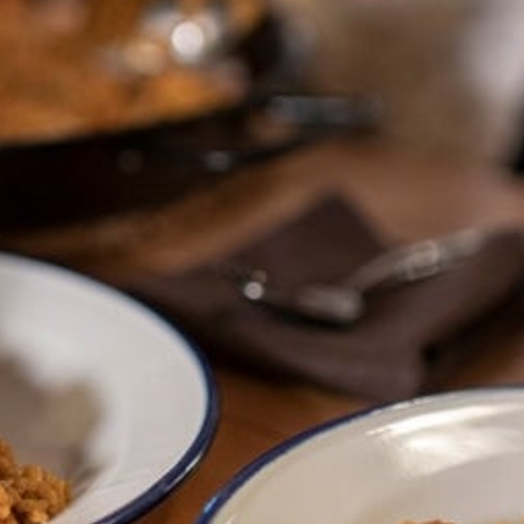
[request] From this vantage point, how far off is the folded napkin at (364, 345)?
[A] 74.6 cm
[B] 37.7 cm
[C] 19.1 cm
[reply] [A]
